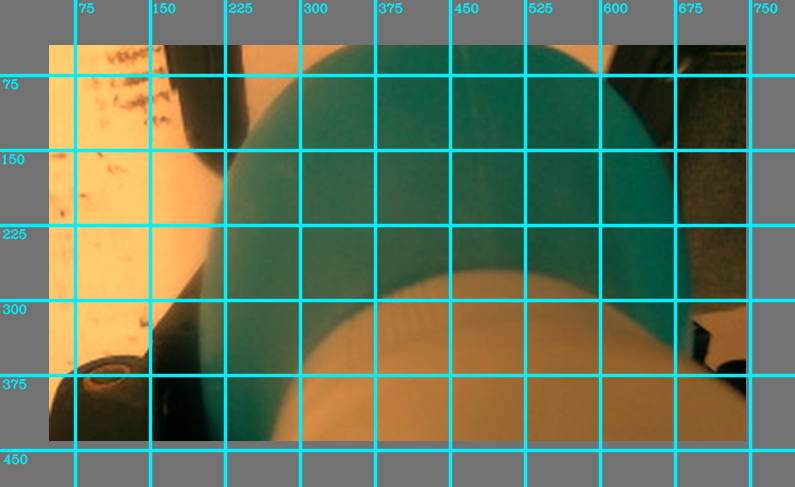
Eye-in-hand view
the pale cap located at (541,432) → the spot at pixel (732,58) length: 399 mm
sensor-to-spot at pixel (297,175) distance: 86 mm
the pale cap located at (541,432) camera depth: 55 mm
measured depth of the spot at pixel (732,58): 369 mm
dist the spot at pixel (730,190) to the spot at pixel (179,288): 389 mm
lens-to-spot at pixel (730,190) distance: 408 mm
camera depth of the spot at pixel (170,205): 278 mm
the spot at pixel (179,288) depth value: 291 mm
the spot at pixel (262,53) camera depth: 258 mm
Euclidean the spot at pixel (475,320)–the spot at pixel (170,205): 252 mm
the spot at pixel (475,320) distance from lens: 66 mm
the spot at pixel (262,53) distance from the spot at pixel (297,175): 197 mm
